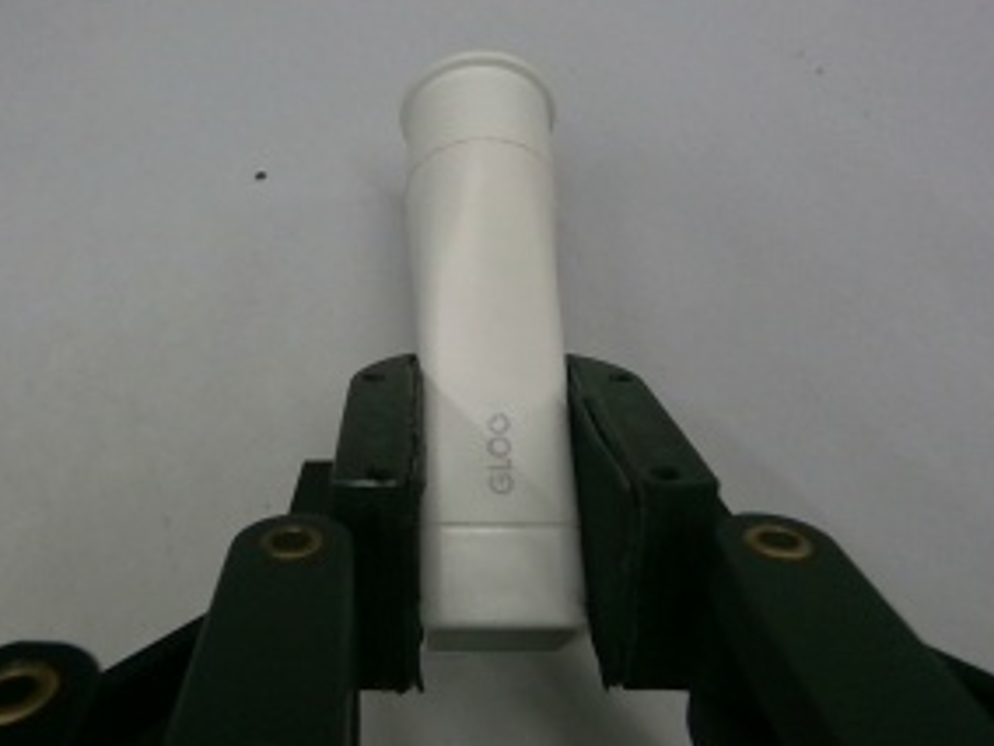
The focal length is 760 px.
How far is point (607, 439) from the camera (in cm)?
7.6
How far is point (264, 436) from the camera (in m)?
0.125
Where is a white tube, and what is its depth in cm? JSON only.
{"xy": [502, 555], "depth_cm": 7.7}
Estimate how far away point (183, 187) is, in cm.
15.2
